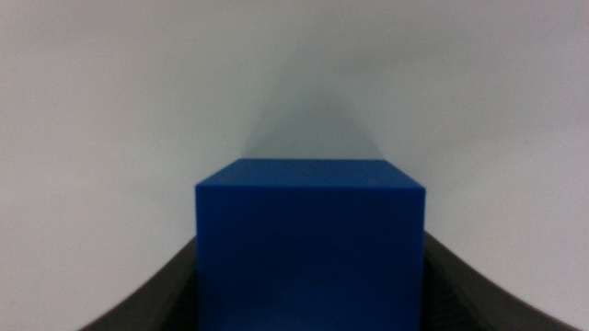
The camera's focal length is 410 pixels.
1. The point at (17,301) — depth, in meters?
0.146 m.
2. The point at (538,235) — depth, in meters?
0.139 m.
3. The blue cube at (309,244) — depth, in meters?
0.096 m.
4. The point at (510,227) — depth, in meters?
0.140 m.
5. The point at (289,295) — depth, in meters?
0.098 m.
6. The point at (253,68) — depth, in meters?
0.140 m.
